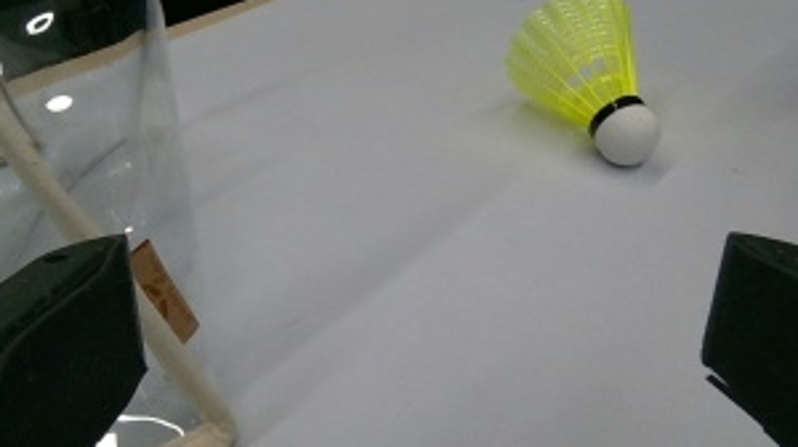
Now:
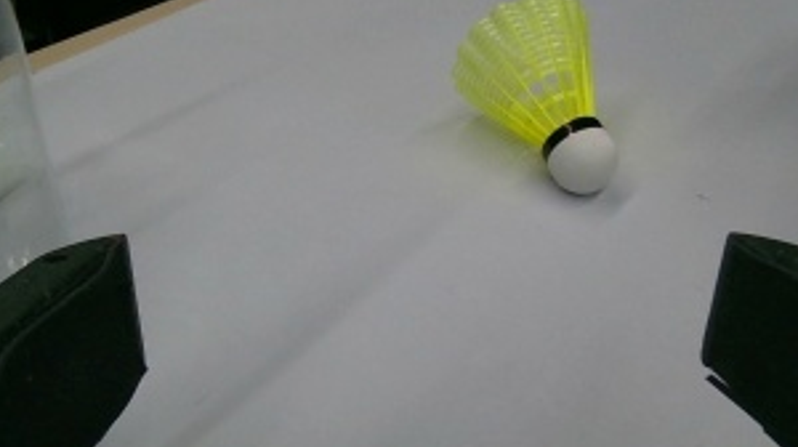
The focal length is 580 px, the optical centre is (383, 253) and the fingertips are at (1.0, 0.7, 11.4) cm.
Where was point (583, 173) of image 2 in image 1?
[628, 147]
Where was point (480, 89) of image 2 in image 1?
[532, 74]
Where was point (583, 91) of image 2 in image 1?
[628, 74]
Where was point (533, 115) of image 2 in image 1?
[581, 95]
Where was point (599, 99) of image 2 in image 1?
[642, 82]
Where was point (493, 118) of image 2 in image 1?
[541, 102]
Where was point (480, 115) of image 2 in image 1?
[528, 101]
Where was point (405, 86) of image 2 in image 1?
[457, 77]
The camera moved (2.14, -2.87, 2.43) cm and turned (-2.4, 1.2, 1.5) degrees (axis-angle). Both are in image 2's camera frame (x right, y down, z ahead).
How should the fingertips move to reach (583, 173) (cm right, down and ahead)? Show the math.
In image 1: (628, 147)
Lens distortion: small
Without the rotation = (628, 147) rotated by (2.4, -1.2, -1.5) degrees = (613, 116)
Parallax in y = 116 - 173 = -57 px
Pixels from centre = 116 - 253 = -137 px
Depth = (focal length * move down - pixels from centre * move ahead) / parallax = (580 * (-2.87) - (-137) * 2.43) / (-57) = (-1664.6 - (-332.91)) / (-57) = -1331.69 / (-57) = 23.4 cm
Right of the camera = (x - centre x) * depth / focal length = (583 - 383) * 23.4 / 580 = 8.1 cm
Down from the camera = (y - centre y) * depth / focal length = (173 - 253) * 23.4 / 580 = -3.2 cm
From the fingertips = (right, down, depth) - fingertips = (8.1, -3.2, 23.4) - (1.0, 0.7, 11.4) = (7.1, -3.9, 12.0) cm
Is that point where the fingertips would close? no
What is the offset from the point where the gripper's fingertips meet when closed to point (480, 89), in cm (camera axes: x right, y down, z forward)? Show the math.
In image 1: (532, 74)
Lens distortion: small
Without the rotation = (532, 74) rotated by (2.4, -1.2, -1.5) degrees = (516, 44)
Parallax in y = 44 - 89 = -45 px
Pixels from centre = 44 - 253 = -209 px
Depth = (focal length * move down - pixels from centre * move ahead) / parallax = (580 * (-2.87) - (-209) * 2.43) / (-45) = (-1664.6 - (-507.87)) / (-45) = -1156.73 / (-45) = 25.7 cm
Right of the camera = (x - centre x) * depth / focal length = (480 - 383) * 25.7 / 580 = 4.3 cm
Down from the camera = (y - centre y) * depth / focal length = (89 - 253) * 25.7 / 580 = -7.3 cm
From the fingertips = (right, down, depth) - fingertips = (4.3, -7.3, 25.7) - (1.0, 0.7, 11.4) = (3.3, -8.0, 14.3) cm
Is that point where the fingertips would close? no
